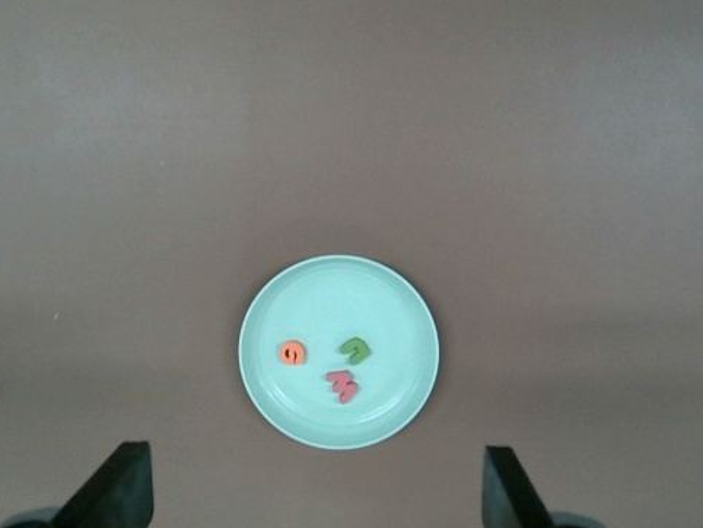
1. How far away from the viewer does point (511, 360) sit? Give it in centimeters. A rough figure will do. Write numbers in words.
Fifty-eight centimetres.
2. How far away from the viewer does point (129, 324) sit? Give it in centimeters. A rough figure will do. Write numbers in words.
Fifty-nine centimetres.
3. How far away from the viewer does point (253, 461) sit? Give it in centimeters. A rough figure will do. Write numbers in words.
Sixty-one centimetres.
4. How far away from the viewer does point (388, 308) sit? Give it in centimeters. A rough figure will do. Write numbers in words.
Fifty-seven centimetres.
